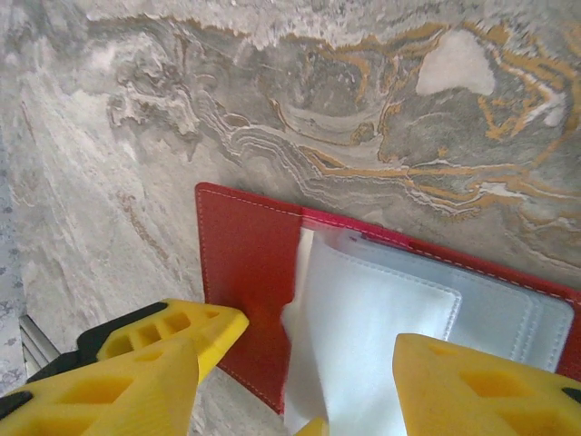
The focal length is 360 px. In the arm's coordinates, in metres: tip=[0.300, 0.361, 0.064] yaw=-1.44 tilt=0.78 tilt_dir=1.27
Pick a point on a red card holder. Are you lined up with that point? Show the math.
Red card holder: at (249, 231)
Where the gripper would land if lowered vertically: (364, 311)
Error right in the picture: about -0.062 m
Error up in the picture: about 0.020 m
Picture right, in the arm's axes = (cos(yaw), sin(yaw)) = (cos(-1.44), sin(-1.44)) = (0.130, -0.991)
Picture up, in the arm's axes = (-sin(yaw), cos(yaw)) = (0.991, 0.130)
Move = error right * picture right + error up * picture up = -0.062 * (0.130, -0.991) + 0.020 * (0.991, 0.130) = (0.012, 0.064) m
Target = tip + move = (0.300, 0.361) + (0.012, 0.064) = (0.312, 0.425) m
Length of the move = sqrt(0.012^2 + 0.064^2) = 0.065 m
Lined up (within 0.02 m)? 0.065 >= 0.02, so no
